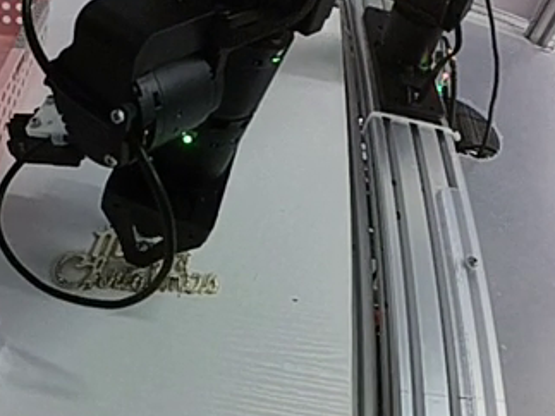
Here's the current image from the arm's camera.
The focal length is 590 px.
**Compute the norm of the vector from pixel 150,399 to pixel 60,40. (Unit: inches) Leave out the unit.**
15.4

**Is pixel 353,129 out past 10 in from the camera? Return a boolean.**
True

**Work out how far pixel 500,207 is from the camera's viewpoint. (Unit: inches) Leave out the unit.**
21.4

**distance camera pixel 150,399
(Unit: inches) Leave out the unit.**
13.7

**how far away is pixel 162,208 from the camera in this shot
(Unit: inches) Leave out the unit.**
11.8

